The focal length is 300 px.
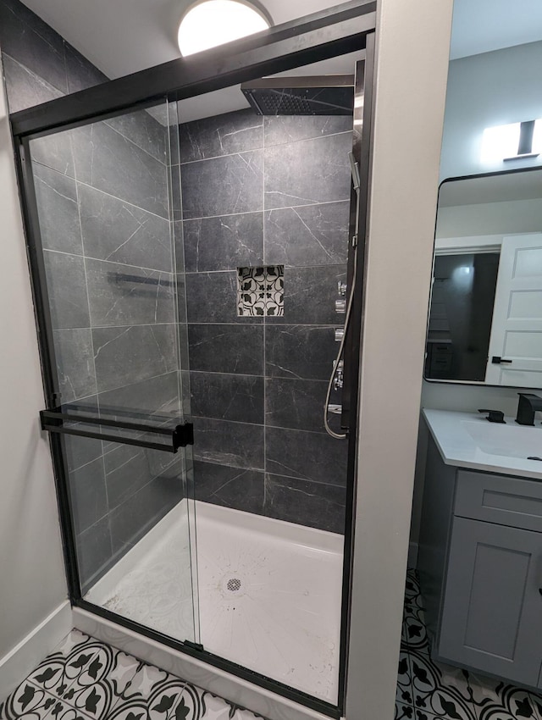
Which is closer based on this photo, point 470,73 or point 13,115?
point 13,115

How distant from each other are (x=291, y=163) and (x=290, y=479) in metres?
1.83

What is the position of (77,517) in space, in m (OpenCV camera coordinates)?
(-0.87, 0.71, 1.37)

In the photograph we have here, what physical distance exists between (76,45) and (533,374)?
2482 mm

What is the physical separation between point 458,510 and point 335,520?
0.94m

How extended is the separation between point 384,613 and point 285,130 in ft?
6.85

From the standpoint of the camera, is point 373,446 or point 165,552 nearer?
point 373,446

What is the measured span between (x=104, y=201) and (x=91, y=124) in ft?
0.91

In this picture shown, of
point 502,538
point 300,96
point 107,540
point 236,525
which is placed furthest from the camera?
point 236,525

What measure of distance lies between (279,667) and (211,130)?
2.66 metres

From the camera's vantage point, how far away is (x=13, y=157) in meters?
1.08

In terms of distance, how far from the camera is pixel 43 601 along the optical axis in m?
1.26

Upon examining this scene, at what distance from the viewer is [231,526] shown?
206 cm

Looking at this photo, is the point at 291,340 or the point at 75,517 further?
the point at 291,340

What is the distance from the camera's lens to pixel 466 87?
138 centimetres

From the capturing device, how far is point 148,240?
1.32m

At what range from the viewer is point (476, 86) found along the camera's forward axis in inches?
53.9

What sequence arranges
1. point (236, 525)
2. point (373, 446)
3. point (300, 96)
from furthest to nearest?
point (236, 525) → point (300, 96) → point (373, 446)

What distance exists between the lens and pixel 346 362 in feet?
3.62

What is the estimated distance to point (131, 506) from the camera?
1586 millimetres

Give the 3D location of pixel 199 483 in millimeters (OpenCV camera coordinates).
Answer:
(-506, 871, 2150)

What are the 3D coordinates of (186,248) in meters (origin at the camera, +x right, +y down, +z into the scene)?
(-0.53, -0.70, 1.92)

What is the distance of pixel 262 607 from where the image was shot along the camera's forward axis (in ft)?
4.93
